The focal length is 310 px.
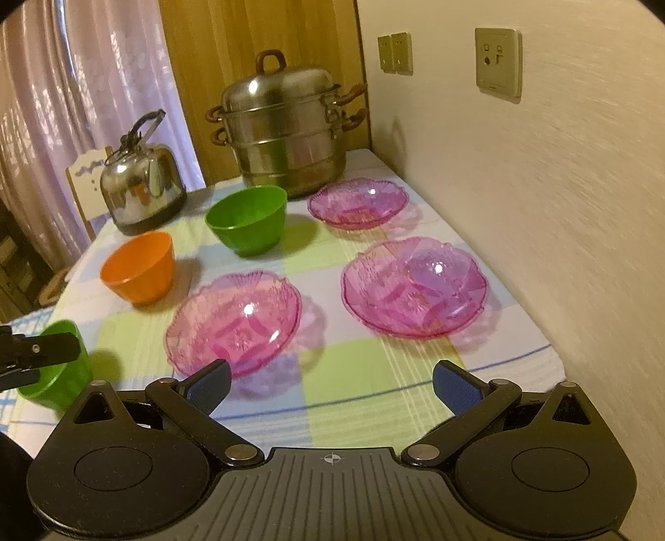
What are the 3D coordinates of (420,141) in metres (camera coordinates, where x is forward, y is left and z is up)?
(0.554, -0.178, 0.285)

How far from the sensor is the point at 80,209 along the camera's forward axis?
1401 mm

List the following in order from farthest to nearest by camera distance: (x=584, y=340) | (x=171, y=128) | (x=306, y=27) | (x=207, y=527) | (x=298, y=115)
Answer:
(x=171, y=128), (x=306, y=27), (x=298, y=115), (x=584, y=340), (x=207, y=527)

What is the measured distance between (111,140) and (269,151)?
4.701 feet

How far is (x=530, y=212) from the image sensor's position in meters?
0.307

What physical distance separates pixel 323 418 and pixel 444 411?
0.120 meters

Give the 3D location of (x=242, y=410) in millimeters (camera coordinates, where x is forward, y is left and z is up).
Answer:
(309, 97, -136)

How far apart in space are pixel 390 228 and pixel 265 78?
388 mm

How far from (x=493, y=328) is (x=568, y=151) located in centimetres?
22.3

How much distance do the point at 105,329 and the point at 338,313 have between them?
40.9cm

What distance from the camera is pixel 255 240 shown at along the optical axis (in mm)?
489

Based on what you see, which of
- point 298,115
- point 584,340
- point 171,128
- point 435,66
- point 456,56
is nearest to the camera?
point 584,340

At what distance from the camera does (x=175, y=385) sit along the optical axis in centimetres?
8.9

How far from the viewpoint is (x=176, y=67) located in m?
0.595

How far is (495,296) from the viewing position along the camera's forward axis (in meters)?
0.376

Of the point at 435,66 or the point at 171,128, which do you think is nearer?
the point at 435,66

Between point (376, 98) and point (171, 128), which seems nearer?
point (376, 98)

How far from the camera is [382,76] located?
626 mm

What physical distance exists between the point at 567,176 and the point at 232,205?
538 millimetres

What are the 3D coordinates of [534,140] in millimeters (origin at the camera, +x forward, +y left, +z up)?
(259, -224, 159)

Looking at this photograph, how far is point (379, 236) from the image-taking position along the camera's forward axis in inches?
20.30

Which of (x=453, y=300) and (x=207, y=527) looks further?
(x=453, y=300)

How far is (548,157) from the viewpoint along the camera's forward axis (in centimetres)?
24.9
